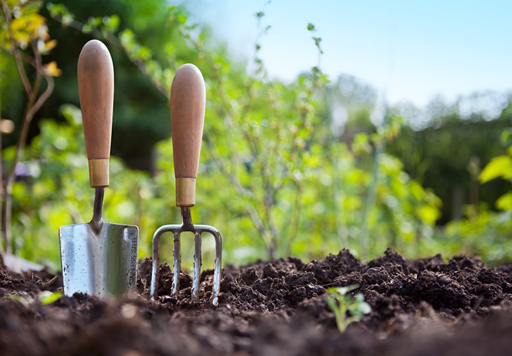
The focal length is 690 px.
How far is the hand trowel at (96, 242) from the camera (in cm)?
68.8
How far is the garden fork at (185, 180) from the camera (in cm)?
67.4
